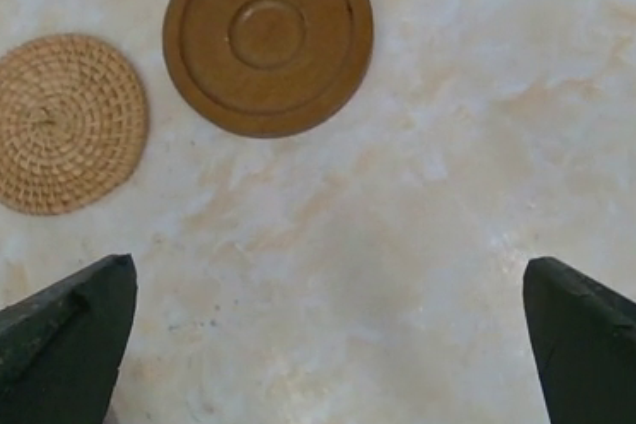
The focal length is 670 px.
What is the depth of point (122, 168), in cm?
33.9
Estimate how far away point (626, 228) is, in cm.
31.9
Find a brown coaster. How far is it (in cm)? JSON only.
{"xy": [267, 26], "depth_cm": 34.5}
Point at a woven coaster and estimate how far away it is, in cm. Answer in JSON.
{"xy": [58, 111], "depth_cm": 34.8}
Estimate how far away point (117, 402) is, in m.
0.325
